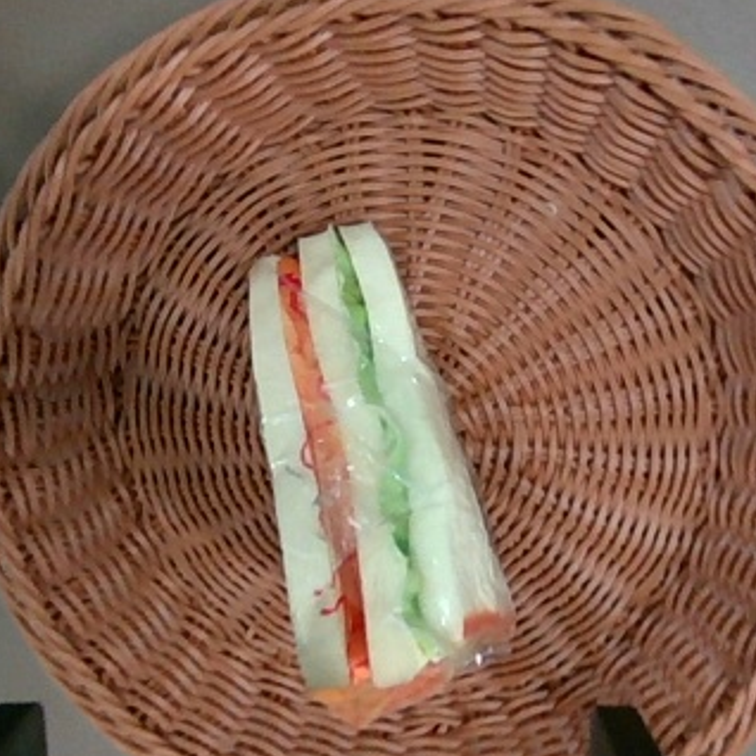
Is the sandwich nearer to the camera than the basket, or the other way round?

The sandwich.

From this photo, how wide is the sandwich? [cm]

5.4cm.

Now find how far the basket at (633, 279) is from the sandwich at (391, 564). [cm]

13.7cm.

